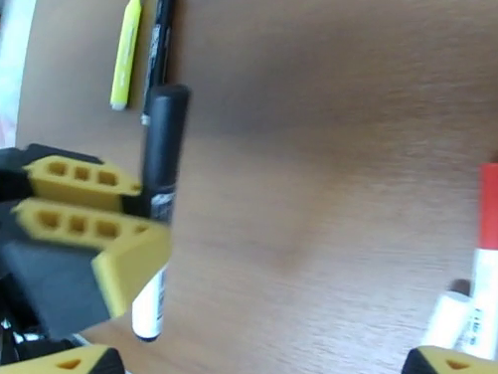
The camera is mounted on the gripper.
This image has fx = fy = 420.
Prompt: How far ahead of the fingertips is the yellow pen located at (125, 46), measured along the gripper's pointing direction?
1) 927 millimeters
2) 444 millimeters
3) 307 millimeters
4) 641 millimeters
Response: 3

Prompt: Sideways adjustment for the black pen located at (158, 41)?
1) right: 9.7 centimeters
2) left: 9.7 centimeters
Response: 2

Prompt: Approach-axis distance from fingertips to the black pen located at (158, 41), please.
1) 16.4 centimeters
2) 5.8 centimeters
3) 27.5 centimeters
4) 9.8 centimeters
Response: 3

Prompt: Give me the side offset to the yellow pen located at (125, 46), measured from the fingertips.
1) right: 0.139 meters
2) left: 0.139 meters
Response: 2

